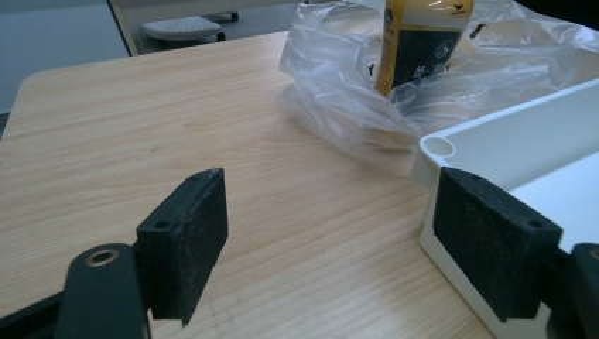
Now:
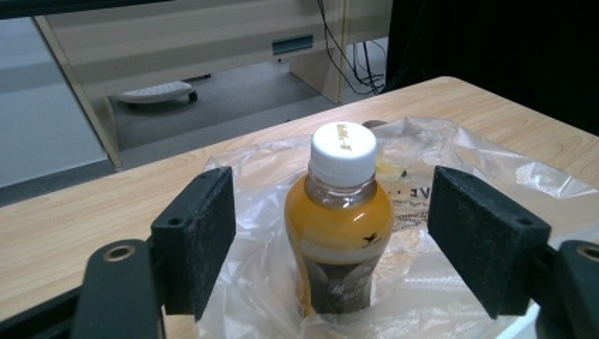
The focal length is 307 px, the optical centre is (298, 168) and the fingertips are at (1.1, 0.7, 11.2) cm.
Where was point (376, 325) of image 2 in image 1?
[456, 92]
